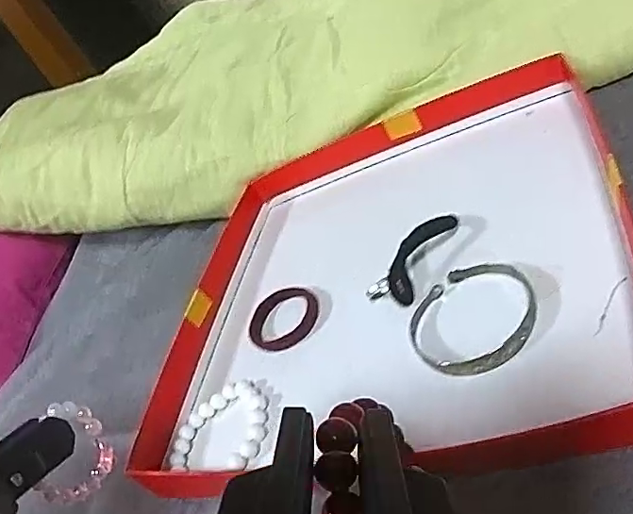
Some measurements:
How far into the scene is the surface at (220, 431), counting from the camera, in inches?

12.2 in

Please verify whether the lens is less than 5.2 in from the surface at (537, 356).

no

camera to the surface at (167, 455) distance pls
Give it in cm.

31.0 cm

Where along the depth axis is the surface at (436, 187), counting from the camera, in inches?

14.3 in

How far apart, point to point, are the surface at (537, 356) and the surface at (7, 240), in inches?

23.0 in

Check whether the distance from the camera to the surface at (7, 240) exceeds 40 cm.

yes

